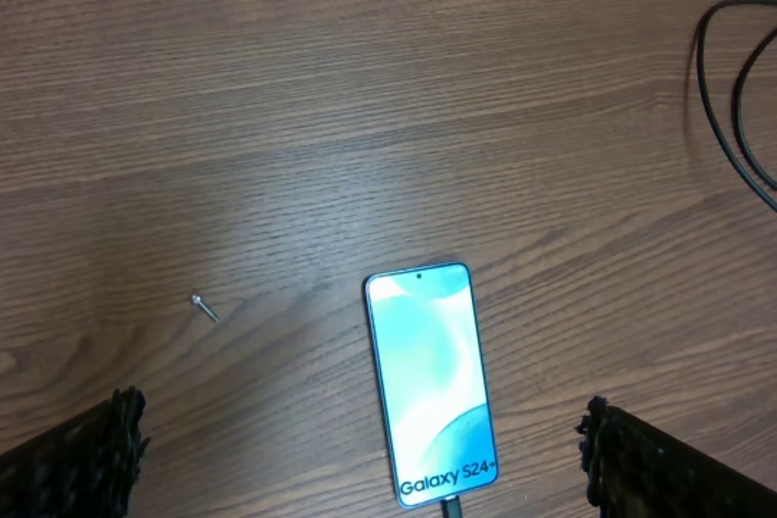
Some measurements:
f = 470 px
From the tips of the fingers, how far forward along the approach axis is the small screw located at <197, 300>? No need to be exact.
7in or so.

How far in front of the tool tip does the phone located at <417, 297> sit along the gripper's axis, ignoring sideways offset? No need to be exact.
About 8in, forward only.

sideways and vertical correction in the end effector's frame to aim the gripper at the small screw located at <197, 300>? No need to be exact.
Shift 4in to the left and 3in down.

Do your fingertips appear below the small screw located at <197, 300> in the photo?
Yes.

